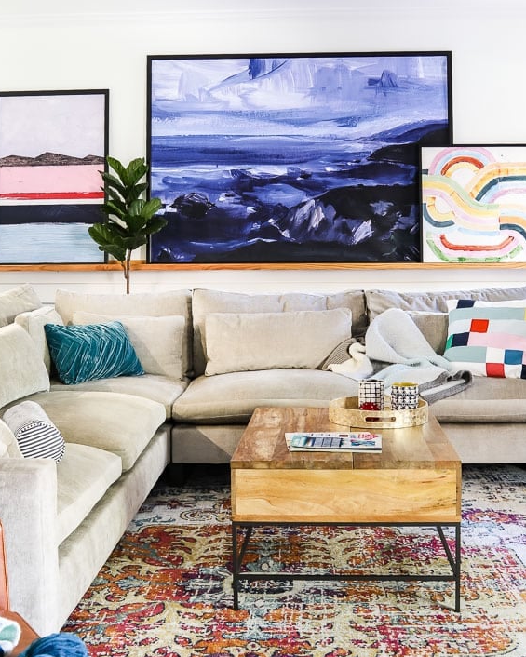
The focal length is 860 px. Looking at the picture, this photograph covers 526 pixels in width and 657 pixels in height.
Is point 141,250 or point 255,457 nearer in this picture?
point 255,457

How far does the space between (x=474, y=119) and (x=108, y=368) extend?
3055 mm

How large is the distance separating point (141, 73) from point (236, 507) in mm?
3918

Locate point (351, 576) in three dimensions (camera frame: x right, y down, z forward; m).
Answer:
(0.27, 0.76, 2.67)

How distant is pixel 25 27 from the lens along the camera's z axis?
575 cm

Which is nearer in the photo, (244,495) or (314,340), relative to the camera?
(244,495)

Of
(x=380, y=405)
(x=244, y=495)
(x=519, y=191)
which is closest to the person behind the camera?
(x=244, y=495)

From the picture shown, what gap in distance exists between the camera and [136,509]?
124 inches

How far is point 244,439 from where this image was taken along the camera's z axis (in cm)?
290

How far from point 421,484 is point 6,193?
13.7 ft

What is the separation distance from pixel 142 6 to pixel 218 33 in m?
0.52

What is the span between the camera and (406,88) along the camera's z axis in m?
5.60

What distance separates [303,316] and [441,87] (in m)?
2.19

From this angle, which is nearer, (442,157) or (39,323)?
(39,323)

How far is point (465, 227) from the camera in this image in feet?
18.3

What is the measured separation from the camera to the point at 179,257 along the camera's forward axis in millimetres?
5733

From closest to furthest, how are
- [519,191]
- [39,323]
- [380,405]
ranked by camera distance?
[380,405] → [39,323] → [519,191]

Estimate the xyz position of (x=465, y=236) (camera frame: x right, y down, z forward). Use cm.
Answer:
(133, -60, 558)

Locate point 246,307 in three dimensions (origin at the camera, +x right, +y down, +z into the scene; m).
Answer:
(-0.09, -0.11, 4.52)

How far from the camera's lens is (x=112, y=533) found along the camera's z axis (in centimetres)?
274

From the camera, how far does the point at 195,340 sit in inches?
180

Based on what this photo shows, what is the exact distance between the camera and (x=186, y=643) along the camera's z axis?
2.37 m

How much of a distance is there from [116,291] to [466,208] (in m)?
2.38
